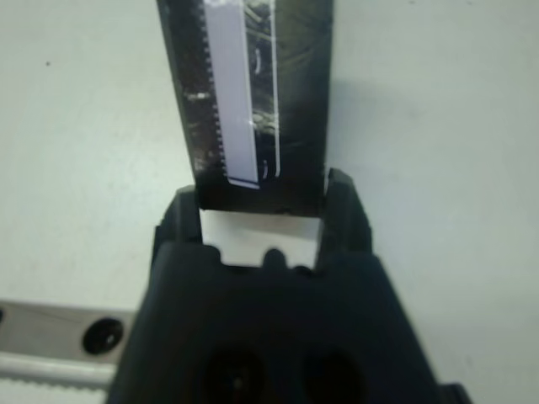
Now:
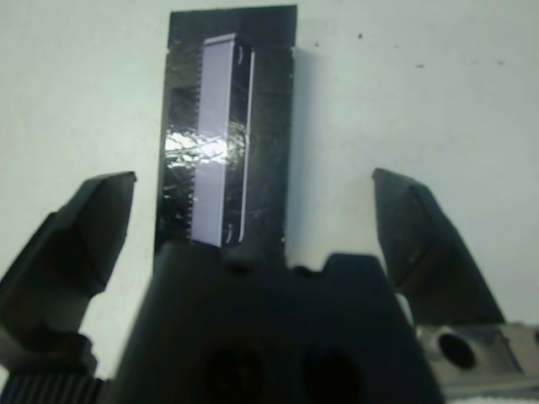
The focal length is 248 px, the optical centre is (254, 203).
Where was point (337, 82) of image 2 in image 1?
[350, 13]
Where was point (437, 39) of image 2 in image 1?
out of view
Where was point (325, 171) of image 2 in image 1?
[344, 74]
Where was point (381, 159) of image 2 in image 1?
[389, 64]
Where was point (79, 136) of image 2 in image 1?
[124, 55]
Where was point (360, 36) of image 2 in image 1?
out of view
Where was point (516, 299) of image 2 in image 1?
[513, 164]
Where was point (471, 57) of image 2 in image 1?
out of view
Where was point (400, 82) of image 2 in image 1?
[398, 13]
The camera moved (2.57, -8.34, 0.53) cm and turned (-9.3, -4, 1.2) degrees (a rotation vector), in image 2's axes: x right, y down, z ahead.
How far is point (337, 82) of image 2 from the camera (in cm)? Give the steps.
Match in image 1: (350, 13)
Lens distortion: small
With the camera's turn undone = (350, 13) rotated by (9.3, 4, -1.2) degrees = (383, -72)
Disparity in y = -72 - 82 = -154 px
Pixels from centre = -72 - 203 = -275 px
Depth = (focal length × move down - pixels from centre × move ahead) / disparity = (248 × (-8.34) - (-275) × 0.53) / (-154) = (-2068.32 - (-145.75)) / (-154) = -1922.57 / (-154) = 12.5 cm
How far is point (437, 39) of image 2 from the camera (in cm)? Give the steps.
Match in image 1: out of view, so can't triangulate
Depth ≈ 11.4 cm
